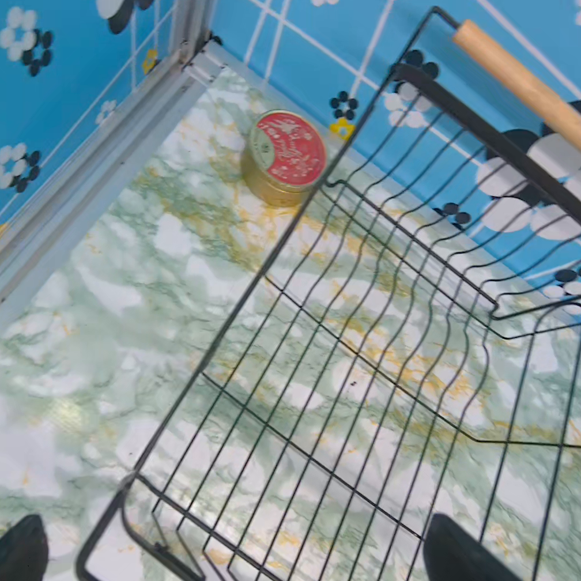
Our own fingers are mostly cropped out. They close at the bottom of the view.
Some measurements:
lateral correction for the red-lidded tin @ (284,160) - right
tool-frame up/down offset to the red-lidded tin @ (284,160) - up by 0.035 meters
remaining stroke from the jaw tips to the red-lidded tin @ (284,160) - 0.398 meters
